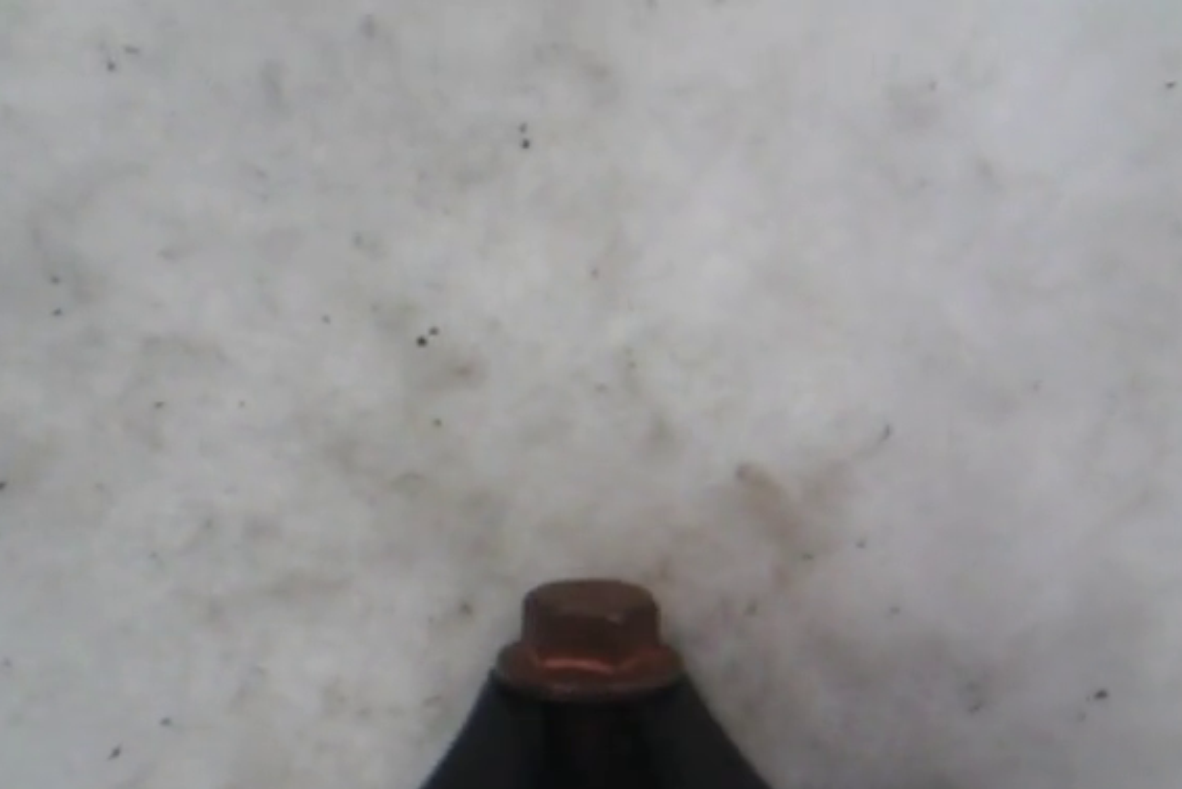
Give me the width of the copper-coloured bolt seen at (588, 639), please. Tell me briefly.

The copper-coloured bolt seen at (588, 639) measures 0.017 m across.

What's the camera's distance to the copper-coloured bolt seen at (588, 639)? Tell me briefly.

In camera coordinates, the copper-coloured bolt seen at (588, 639) has a depth of 0.109 m.

